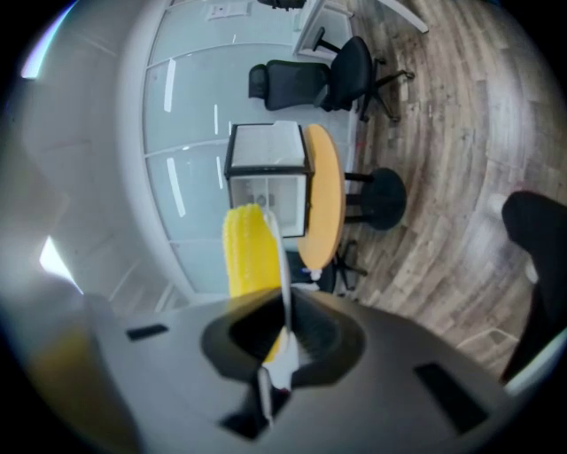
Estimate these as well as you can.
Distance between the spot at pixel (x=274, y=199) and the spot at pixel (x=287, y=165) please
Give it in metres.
0.328 metres.
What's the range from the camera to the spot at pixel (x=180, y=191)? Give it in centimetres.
119.7 centimetres.
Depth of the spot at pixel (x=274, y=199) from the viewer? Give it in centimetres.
93.1 centimetres.
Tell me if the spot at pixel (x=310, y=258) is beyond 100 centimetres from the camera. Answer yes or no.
No.
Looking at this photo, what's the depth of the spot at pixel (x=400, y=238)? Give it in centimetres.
84.2 centimetres.
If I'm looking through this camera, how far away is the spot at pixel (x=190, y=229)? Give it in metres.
1.399 metres.
